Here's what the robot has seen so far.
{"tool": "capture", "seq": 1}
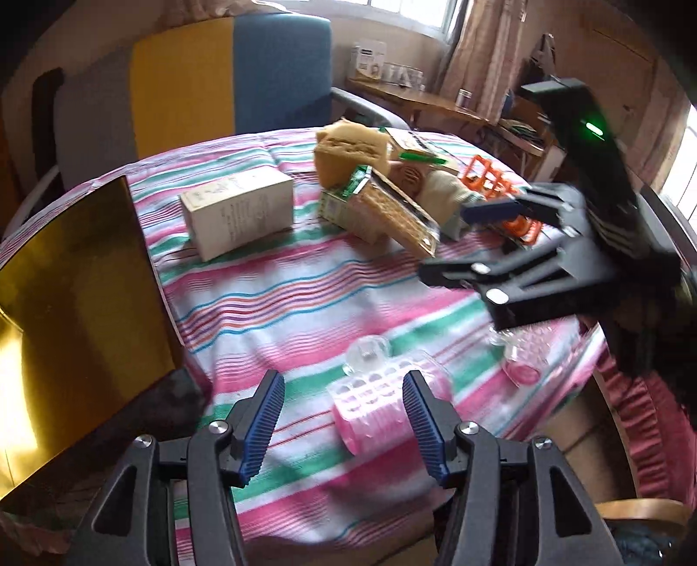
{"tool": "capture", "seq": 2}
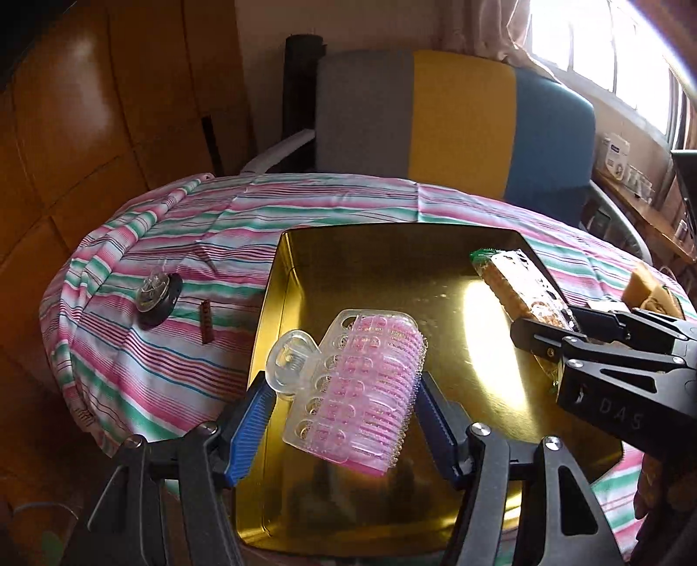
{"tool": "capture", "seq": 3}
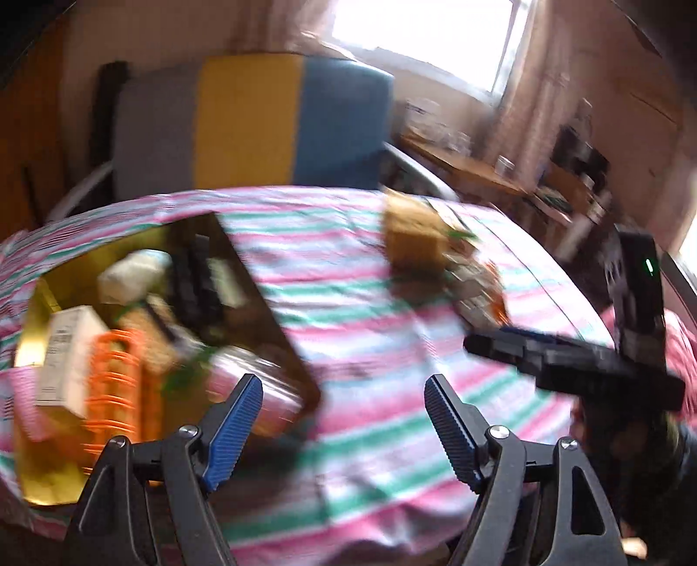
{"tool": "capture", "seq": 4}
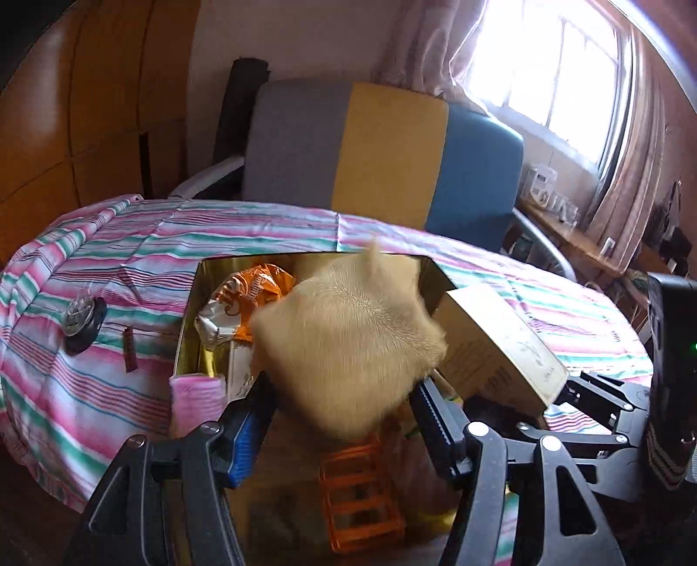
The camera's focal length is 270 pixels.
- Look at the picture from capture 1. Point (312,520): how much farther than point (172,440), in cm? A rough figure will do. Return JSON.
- {"answer_cm": 4}
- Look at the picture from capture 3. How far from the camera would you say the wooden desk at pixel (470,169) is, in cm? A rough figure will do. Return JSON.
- {"answer_cm": 92}
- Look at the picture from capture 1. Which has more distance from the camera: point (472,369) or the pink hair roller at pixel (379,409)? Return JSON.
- {"answer": "point (472,369)"}
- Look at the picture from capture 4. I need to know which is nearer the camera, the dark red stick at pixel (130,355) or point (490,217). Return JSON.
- {"answer": "dark red stick at pixel (130,355)"}
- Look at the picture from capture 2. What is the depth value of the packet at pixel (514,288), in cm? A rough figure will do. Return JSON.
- {"answer_cm": 14}
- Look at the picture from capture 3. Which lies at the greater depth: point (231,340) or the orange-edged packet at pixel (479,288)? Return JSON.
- {"answer": "orange-edged packet at pixel (479,288)"}
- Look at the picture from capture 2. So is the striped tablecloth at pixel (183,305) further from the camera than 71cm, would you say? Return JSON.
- {"answer": false}
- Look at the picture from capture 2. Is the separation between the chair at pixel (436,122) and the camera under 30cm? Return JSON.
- {"answer": false}
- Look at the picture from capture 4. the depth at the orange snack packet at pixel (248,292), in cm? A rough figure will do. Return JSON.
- {"answer_cm": 21}
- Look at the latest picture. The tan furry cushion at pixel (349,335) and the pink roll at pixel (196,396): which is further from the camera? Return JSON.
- {"answer": "pink roll"}
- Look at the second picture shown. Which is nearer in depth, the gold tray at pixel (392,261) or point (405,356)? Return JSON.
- {"answer": "point (405,356)"}
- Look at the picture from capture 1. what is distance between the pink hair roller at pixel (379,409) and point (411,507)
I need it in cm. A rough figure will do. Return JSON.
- {"answer_cm": 7}
